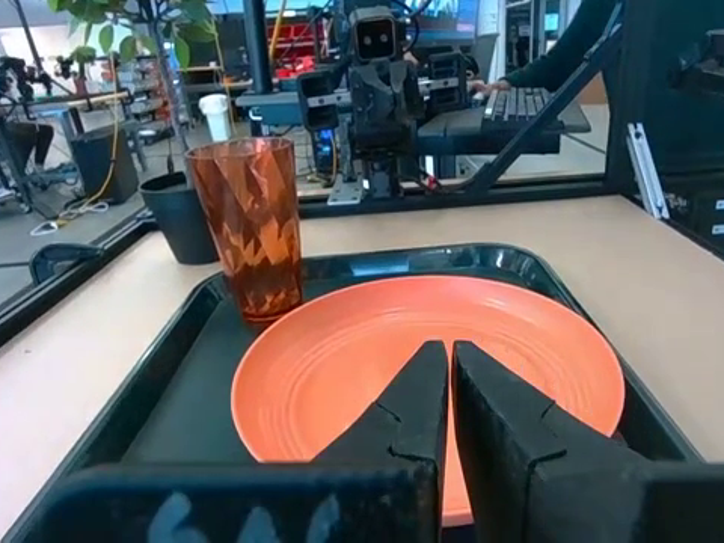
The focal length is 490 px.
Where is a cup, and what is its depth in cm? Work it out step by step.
Pixel: (243, 168)
Opposite edges: (214, 240), (297, 214)
Apparent size = sqrt((297 - 214)^2 + (240 - 214)^2) = 87 px
Actual size ≈ 7.7 cm
Depth = focal length * actual size / apparent size = 490 * 7.7 / 87 = 43.4 cm
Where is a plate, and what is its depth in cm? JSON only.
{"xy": [328, 356], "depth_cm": 38.0}
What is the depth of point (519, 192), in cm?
75.4
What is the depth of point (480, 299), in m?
0.42
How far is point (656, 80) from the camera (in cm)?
70.5
